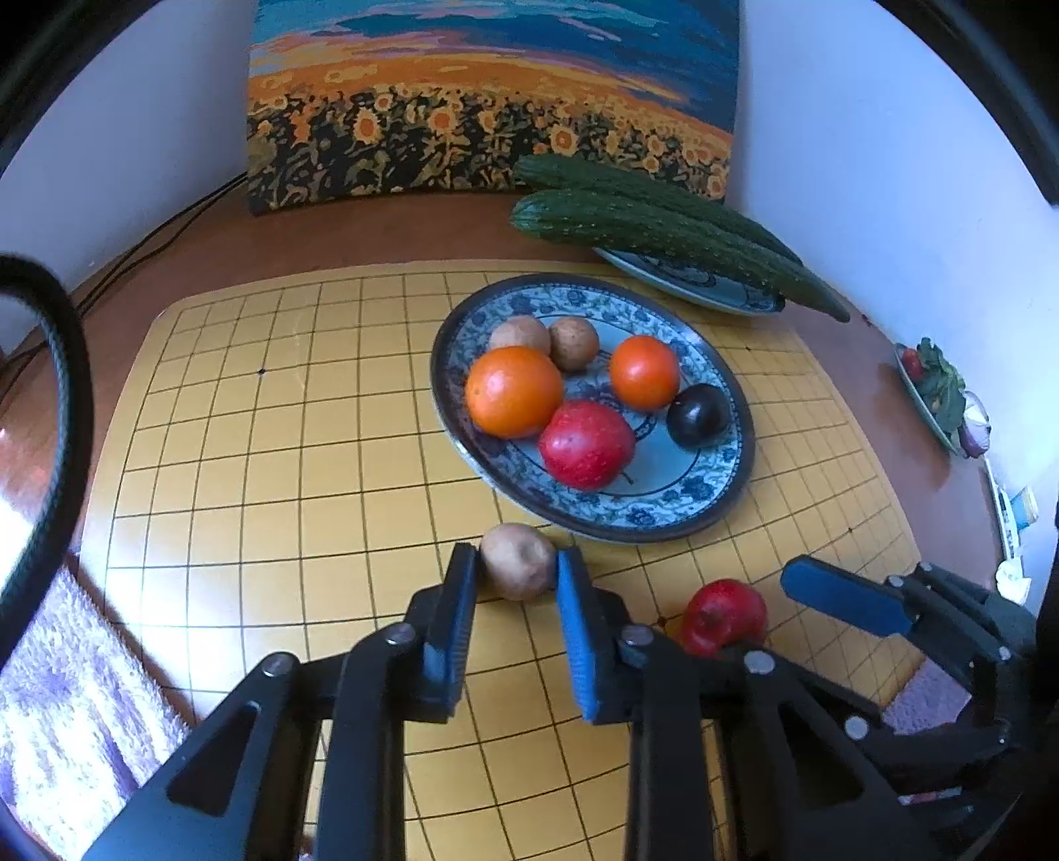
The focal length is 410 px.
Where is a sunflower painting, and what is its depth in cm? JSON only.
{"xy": [490, 106], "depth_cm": 25.3}
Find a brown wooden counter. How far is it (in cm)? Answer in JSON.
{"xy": [199, 232], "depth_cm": 23.1}
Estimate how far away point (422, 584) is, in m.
0.125
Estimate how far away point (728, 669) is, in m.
0.068
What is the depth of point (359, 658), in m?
0.069
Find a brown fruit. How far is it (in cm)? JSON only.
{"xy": [518, 560], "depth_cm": 11.3}
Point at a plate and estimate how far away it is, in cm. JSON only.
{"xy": [729, 477], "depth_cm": 15.4}
